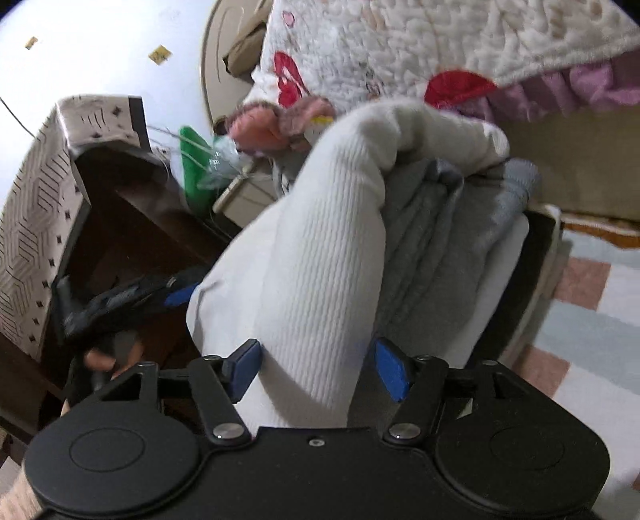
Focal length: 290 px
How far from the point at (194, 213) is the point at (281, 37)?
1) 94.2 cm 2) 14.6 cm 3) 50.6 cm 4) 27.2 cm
3) 50.6 cm
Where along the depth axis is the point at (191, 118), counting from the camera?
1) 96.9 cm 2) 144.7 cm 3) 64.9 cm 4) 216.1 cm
1) 96.9 cm
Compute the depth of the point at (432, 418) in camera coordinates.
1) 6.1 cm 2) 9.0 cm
1) 6.1 cm
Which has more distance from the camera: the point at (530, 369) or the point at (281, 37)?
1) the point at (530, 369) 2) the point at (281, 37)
2) the point at (281, 37)
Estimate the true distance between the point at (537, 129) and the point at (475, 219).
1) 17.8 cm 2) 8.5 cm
1) 17.8 cm
